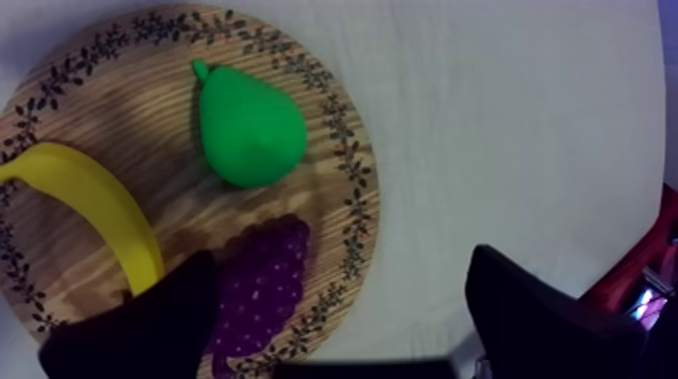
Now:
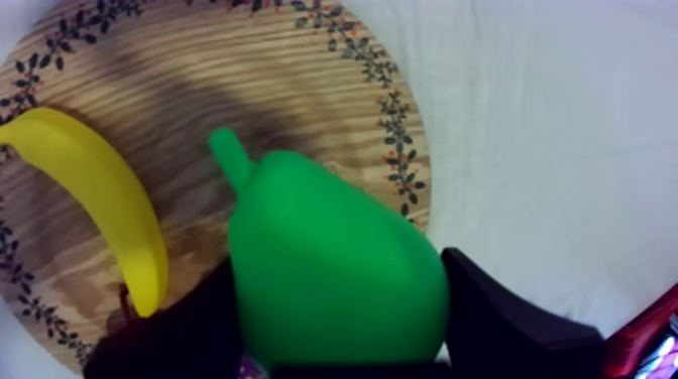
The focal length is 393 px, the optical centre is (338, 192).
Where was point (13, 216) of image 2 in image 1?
[23, 241]
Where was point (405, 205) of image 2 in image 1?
[356, 189]
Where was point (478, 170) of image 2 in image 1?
[418, 152]
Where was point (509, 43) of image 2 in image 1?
[429, 39]
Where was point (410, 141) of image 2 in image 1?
[352, 134]
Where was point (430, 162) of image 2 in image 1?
[372, 150]
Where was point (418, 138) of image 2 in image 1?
[358, 131]
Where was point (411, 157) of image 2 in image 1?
[355, 148]
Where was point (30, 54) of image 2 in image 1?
[28, 99]
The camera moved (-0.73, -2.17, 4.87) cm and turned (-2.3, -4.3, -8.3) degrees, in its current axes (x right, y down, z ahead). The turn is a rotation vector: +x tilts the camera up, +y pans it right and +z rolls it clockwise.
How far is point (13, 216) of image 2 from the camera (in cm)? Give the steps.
In image 1: (23, 241)
Lens distortion: too large to triangulate
Depth by eye ≈ 19.1 cm
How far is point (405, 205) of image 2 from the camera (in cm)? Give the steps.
In image 1: (356, 189)
Lens distortion: small
Corrected for the turn = (356, 189) rotated by (2.3, 4.3, 8.3) degrees = (387, 178)
Parallax in y = 178 - 205 = -27 px
Pixels from centre = 178 - 192 = -14 px
Depth = (focal length * move down - pixels from centre * move ahead) / parallax = (393 * (-2.17) - (-14) * 4.87) / (-27) = (-852.81 - (-68.18)) / (-27) = -784.63 / (-27) = 29.1 cm
